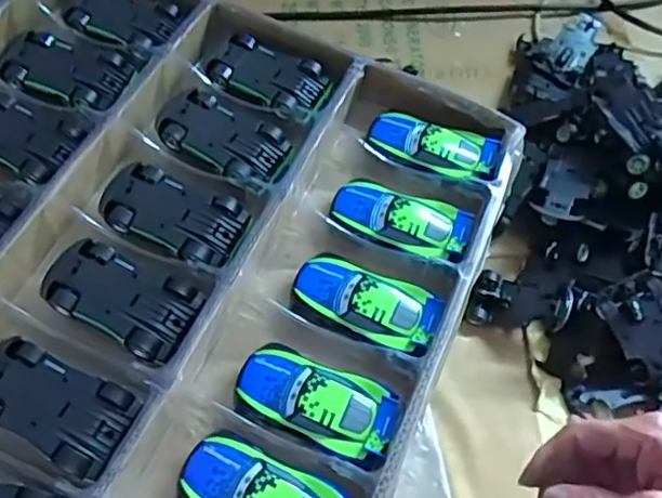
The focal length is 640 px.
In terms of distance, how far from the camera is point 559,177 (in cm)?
67.4

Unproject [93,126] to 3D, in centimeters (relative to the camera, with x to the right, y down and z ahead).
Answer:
(-18.9, -9.8, 50.9)

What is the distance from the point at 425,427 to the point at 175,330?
10.98 inches

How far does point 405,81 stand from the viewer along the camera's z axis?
21.71 inches

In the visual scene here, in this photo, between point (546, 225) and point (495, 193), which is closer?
point (495, 193)

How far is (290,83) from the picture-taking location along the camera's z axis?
552 mm

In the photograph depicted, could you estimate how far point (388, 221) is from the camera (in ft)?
1.618

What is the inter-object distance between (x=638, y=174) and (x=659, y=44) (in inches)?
11.82

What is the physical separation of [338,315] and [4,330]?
0.792 ft

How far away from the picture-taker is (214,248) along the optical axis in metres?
0.472

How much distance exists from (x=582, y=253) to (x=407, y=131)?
239 mm

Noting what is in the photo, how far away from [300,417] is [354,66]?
0.300 m

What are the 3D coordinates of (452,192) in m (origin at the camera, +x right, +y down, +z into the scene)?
(0.099, -0.046, 0.520)

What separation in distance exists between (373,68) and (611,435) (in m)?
0.346

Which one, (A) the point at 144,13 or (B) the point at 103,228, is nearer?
(B) the point at 103,228

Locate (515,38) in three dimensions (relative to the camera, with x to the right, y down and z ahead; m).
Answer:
(0.241, -0.275, 0.835)

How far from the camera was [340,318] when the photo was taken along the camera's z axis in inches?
18.03

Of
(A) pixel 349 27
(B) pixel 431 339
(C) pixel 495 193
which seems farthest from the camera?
(A) pixel 349 27

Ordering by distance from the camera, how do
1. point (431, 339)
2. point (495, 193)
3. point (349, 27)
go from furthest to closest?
point (349, 27)
point (495, 193)
point (431, 339)

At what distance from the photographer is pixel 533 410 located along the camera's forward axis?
620mm

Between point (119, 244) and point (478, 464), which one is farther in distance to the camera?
point (478, 464)

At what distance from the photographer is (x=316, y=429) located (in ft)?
1.367

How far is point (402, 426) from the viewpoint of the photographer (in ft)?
1.321
